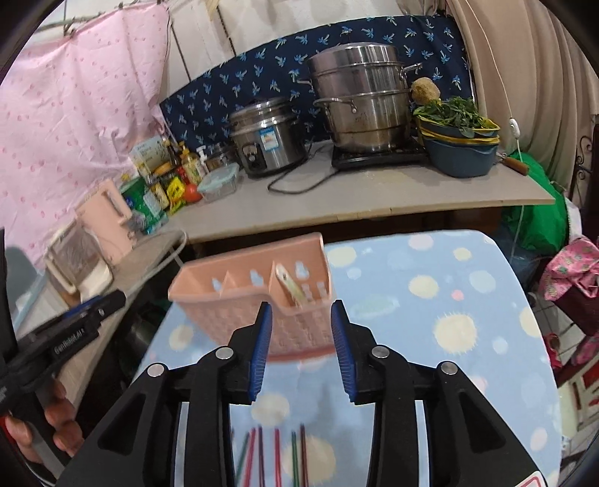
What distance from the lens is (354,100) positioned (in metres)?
0.487

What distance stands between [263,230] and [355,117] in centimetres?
37.9

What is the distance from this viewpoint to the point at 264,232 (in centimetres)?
54.5

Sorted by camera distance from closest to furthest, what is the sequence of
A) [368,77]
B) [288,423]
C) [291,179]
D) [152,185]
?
[288,423], [368,77], [291,179], [152,185]

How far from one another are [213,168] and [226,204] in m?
0.365

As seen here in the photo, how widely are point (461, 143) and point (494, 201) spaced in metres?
0.153

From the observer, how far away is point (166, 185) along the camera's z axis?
0.859 m

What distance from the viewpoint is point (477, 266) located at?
30.6cm

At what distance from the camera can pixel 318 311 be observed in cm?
23.0

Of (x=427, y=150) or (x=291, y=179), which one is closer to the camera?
(x=427, y=150)

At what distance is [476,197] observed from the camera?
396 millimetres

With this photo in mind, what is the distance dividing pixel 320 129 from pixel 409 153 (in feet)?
1.674

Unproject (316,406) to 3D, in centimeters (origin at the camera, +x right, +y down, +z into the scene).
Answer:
(1.9, 18.3, 23.0)

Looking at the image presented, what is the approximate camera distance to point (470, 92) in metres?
0.536

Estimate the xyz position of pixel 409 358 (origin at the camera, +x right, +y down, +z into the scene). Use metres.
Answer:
(0.133, 0.131, 0.241)

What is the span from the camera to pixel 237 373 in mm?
71

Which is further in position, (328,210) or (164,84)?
(164,84)

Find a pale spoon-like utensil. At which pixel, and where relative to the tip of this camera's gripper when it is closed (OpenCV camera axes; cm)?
(290, 287), offset (-1.4, 0.5, 14.2)
